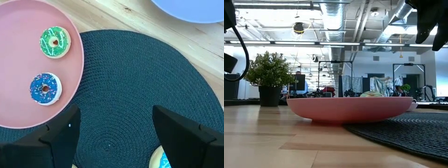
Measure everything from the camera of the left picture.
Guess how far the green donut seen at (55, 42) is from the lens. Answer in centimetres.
approximately 22.6 cm
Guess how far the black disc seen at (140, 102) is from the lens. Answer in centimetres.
approximately 24.4 cm
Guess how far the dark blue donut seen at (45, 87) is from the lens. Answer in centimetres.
approximately 22.7 cm
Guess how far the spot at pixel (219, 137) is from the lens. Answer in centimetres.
approximately 6.4 cm
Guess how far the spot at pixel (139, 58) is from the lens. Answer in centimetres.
approximately 24.9 cm
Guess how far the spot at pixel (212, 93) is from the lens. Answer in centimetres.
approximately 24.5 cm
